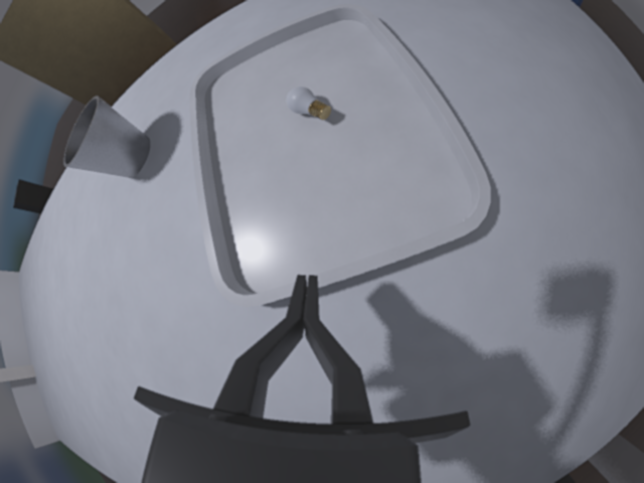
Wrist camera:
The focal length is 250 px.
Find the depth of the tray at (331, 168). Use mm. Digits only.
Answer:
166
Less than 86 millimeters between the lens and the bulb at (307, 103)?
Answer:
No
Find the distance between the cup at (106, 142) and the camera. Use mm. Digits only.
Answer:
166
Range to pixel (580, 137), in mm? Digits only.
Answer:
119
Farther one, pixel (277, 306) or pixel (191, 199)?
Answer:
pixel (191, 199)
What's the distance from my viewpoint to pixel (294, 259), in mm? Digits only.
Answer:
166
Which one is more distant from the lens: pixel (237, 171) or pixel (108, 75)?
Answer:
pixel (108, 75)
